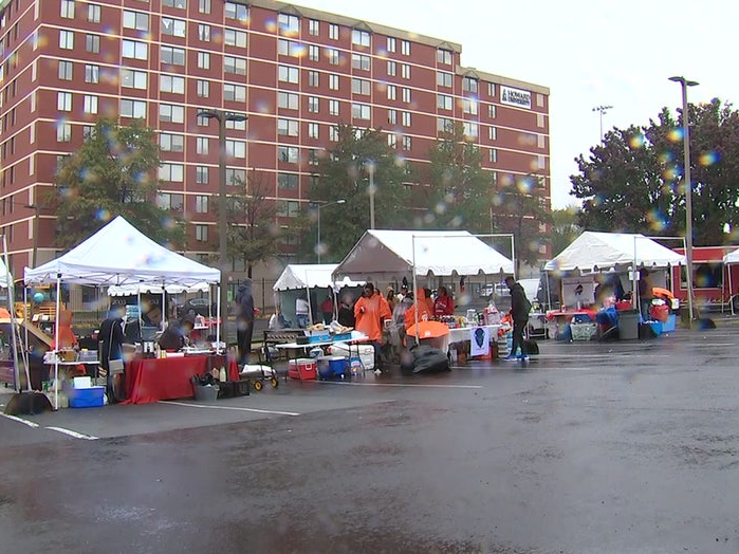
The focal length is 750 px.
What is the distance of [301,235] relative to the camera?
227ft

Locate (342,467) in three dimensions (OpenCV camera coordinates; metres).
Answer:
(-0.26, 1.80, 7.09)

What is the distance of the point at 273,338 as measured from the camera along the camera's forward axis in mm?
17024

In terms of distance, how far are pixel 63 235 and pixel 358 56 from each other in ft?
113

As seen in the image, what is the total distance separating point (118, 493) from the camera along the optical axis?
645cm

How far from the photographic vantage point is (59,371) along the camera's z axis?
1344 cm

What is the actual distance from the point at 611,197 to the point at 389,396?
120 feet

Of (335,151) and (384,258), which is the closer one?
(384,258)

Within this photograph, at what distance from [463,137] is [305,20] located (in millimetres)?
19114

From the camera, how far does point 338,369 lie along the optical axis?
53.1 feet

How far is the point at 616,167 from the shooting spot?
1750 inches

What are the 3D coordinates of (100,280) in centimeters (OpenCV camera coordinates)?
(-503, 7, 1402)

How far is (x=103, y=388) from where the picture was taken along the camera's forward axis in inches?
504

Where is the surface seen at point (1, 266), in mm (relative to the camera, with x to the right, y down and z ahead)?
(-6152, -167, 12486)

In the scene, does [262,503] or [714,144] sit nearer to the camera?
[262,503]

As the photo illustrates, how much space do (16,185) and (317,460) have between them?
63.0 m

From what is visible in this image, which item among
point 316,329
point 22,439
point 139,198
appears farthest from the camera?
point 139,198

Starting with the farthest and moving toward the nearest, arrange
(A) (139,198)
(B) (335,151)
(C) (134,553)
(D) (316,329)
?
(B) (335,151), (A) (139,198), (D) (316,329), (C) (134,553)

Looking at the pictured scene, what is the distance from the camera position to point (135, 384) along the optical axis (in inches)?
513

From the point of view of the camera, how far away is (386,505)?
5699 millimetres

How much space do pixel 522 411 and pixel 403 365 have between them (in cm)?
677

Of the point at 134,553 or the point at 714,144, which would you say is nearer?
the point at 134,553

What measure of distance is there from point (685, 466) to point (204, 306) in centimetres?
3321
